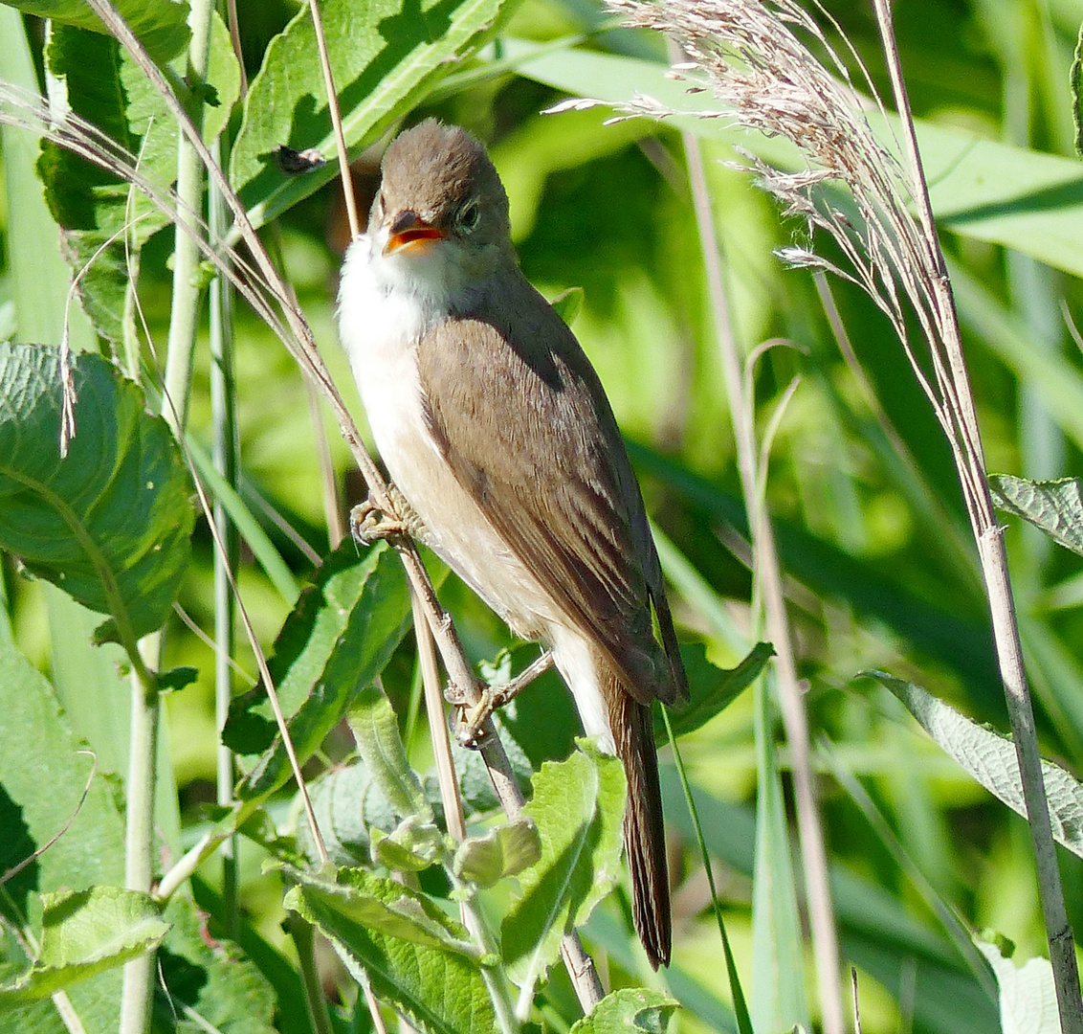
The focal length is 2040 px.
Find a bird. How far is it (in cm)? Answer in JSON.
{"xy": [514, 458], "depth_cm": 32.7}
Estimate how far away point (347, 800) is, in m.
0.263
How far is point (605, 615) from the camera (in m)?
0.324
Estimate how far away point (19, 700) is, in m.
0.258
